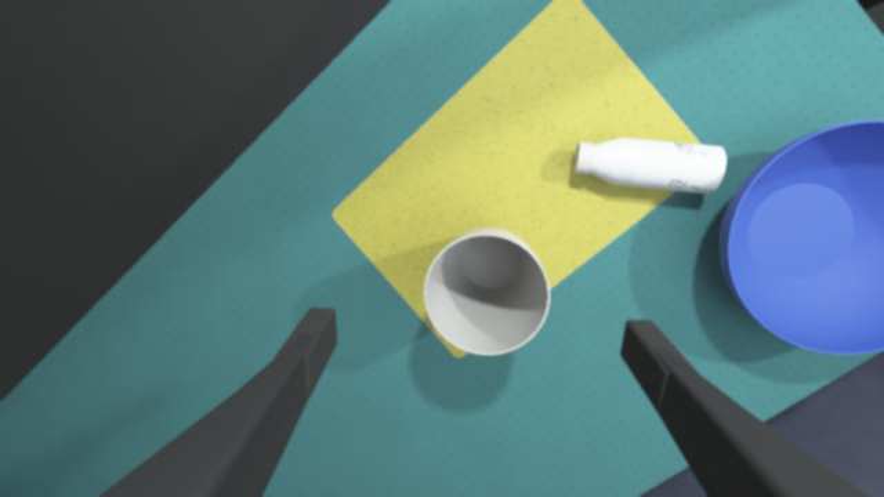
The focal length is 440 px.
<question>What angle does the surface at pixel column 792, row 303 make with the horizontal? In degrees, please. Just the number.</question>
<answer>40</answer>
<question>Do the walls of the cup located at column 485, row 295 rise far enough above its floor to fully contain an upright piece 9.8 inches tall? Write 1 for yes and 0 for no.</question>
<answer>0</answer>
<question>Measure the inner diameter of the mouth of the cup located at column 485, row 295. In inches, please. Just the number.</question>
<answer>3.6</answer>
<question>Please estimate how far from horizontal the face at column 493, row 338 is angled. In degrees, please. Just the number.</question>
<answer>87</answer>
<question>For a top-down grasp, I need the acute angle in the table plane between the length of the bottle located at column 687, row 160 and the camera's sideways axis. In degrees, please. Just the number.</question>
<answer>6</answer>
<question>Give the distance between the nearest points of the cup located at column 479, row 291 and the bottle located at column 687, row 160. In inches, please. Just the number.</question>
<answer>3.3</answer>
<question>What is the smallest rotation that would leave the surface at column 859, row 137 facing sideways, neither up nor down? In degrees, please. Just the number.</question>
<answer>29</answer>
